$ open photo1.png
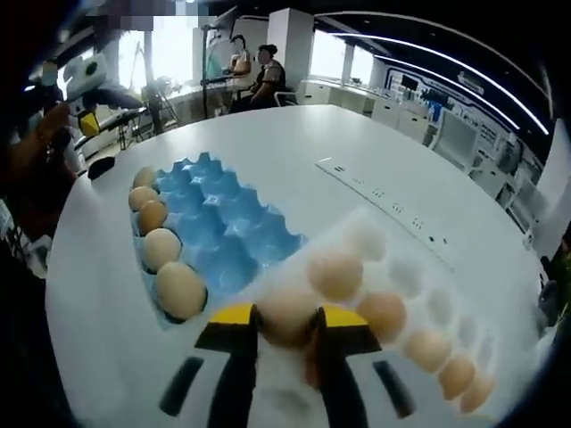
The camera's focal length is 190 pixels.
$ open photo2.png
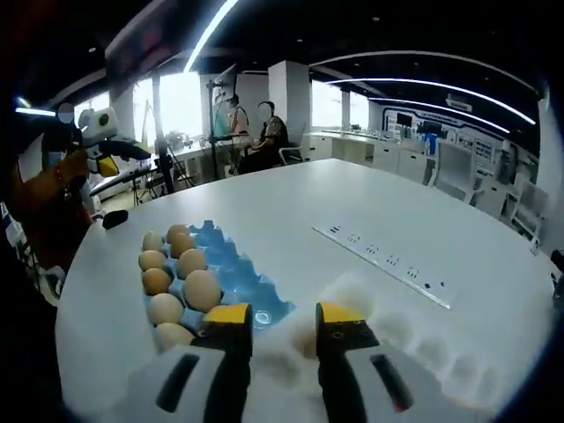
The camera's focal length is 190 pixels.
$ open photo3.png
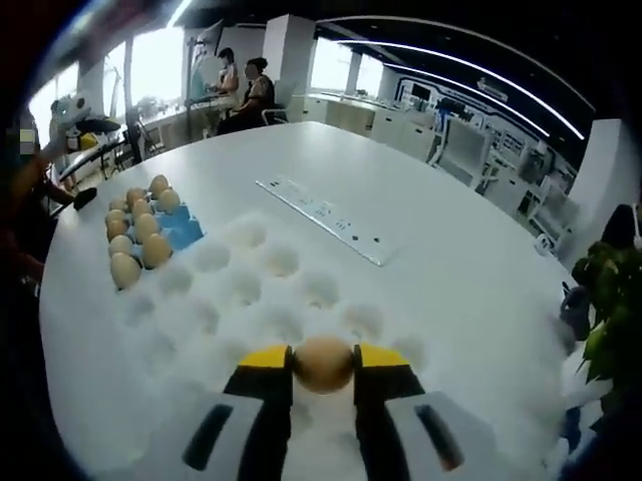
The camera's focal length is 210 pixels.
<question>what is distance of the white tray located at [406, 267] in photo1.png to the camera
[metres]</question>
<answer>0.149</answer>
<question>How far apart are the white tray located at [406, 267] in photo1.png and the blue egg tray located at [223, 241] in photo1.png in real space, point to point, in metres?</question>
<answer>0.172</answer>
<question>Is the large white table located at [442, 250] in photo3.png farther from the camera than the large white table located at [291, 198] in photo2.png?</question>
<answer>No.</answer>
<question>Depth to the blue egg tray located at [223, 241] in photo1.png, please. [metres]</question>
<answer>0.158</answer>
